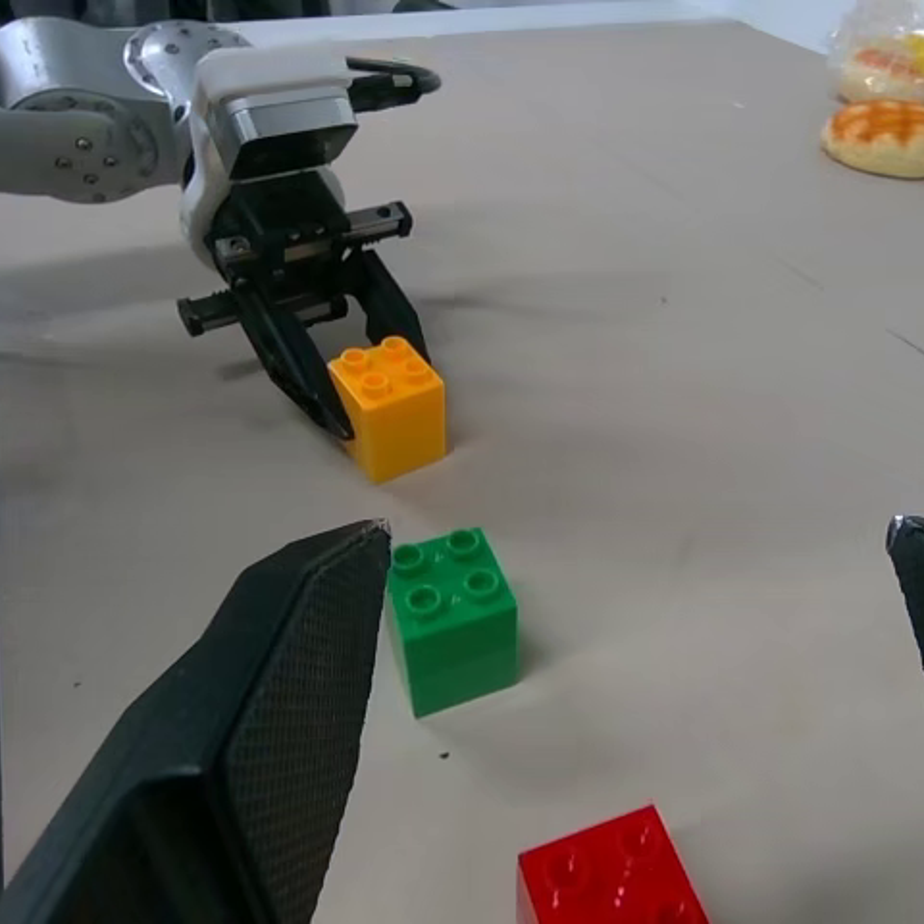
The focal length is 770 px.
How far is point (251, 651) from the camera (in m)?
0.065
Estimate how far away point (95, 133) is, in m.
0.281
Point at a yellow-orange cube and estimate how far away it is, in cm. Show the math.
Position in the image: (391, 393)
Endpoints: (379, 345), (407, 471)
Apparent size = √((407 - 379)² + (471 - 345)²) = 129 px
Physical size ≈ 4.5 cm
Depth = focal length · physical size / apparent size = 770 · 4.5 / 129 = 26.9 cm
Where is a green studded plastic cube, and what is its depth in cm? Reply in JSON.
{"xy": [455, 607], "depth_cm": 19.0}
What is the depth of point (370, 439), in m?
0.256
